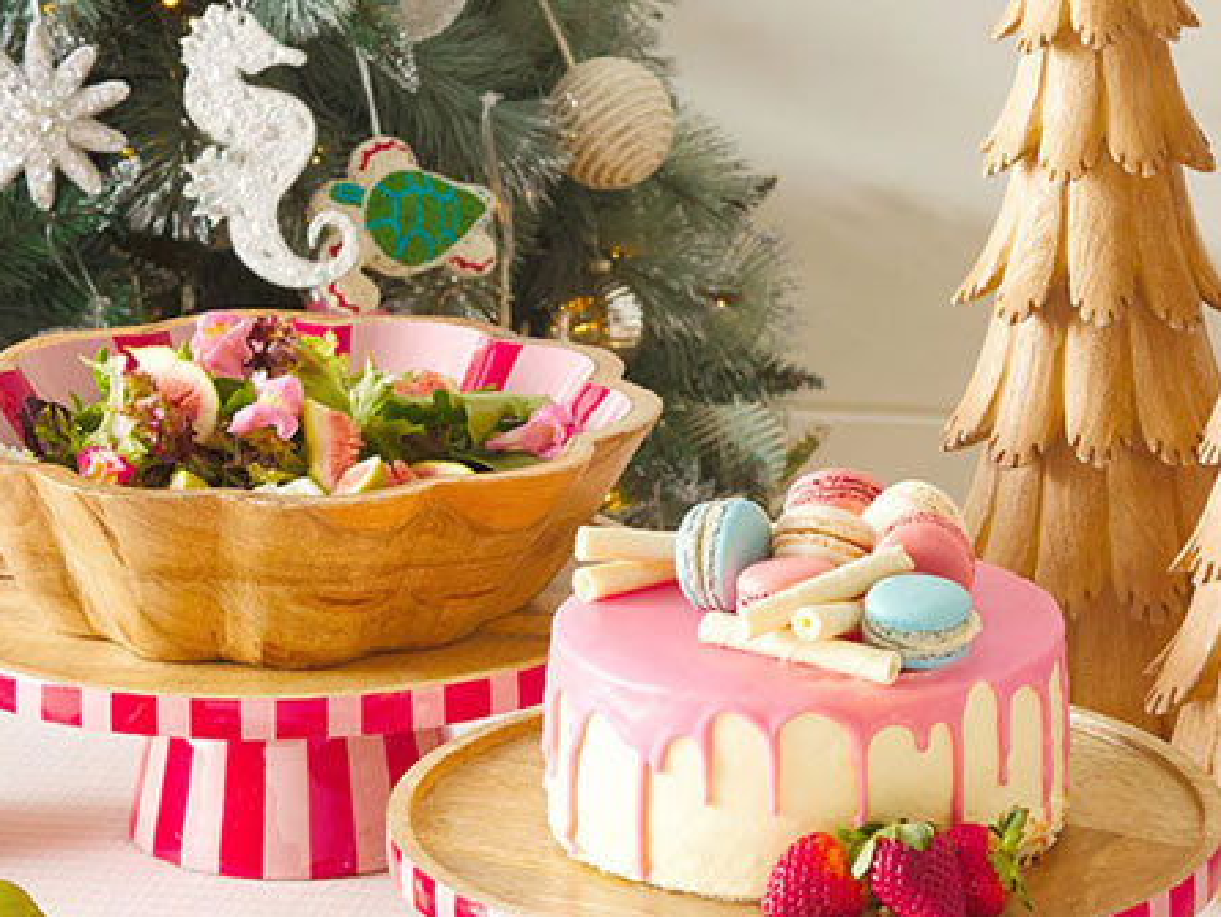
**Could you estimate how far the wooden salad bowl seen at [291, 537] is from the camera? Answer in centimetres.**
159.4 cm

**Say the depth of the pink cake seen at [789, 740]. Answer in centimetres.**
142.6 cm

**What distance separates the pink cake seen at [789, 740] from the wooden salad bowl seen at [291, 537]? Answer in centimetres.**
26.0 cm

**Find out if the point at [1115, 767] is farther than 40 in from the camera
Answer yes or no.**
yes

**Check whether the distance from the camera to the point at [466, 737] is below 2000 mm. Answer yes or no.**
yes

